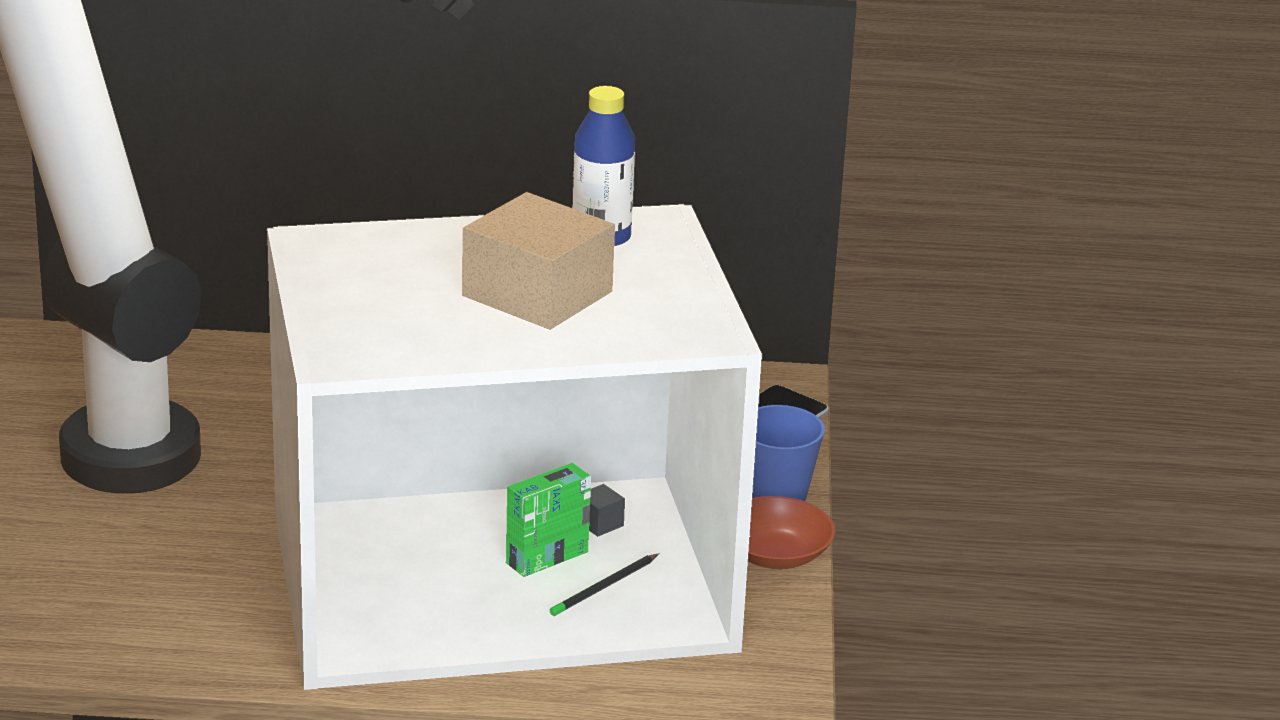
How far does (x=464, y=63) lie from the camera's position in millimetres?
3122

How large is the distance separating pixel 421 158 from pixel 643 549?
0.688 metres

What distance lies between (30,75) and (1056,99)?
3.604 m

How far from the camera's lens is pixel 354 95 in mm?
3147

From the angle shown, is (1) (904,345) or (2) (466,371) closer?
(2) (466,371)

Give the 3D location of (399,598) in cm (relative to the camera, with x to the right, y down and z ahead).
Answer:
(-21.6, 21.4, 258.9)

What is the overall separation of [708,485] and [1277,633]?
6.084ft

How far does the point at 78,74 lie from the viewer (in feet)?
8.280

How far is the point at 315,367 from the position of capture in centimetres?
236.0

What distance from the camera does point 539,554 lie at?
262.5 cm

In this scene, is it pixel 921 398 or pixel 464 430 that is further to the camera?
pixel 921 398

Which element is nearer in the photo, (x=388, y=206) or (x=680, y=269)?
(x=680, y=269)

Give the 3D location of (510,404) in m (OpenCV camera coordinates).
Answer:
(-0.122, 0.042, 2.711)

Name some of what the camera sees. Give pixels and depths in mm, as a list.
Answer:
- box (537, 260): 2406 mm
- bowl (787, 532): 2720 mm

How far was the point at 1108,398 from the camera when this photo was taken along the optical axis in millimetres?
4785

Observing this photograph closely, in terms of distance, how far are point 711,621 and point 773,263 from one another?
0.736m

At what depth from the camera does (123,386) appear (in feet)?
8.905

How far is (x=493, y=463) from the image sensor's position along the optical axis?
273.9 cm
